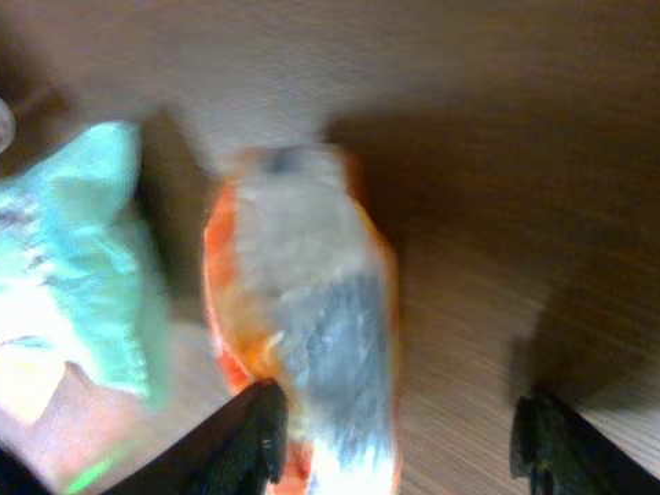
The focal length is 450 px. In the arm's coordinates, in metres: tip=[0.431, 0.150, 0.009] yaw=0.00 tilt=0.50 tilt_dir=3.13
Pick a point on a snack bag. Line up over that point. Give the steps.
Snack bag: at (299, 274)
Spot straight below the gripper: (427, 365)
Offset right in the image ≈ -0.021 m
Offset up in the image ≈ 0.028 m
Image right, in the arm's axes = (cos(yaw), sin(yaw)) = (cos(0.00), sin(0.00)) = (1.000, 0.000)
Image up, in the arm's axes = (-sin(yaw), cos(yaw)) = (0.000, 1.000)
Move = offset right · image right + offset up · image up = -0.021 · (1.000, 0.000) + 0.028 · (0.000, 1.000) = (-0.021, 0.028) m
New position = tip + move = (0.431, 0.150) + (-0.021, 0.028) = (0.410, 0.178) m
Distance to move = √((-0.021)² + 0.028²) = 0.035 m
Lined up already (within 0.02 m)? 0.035 ≥ 0.02, so no
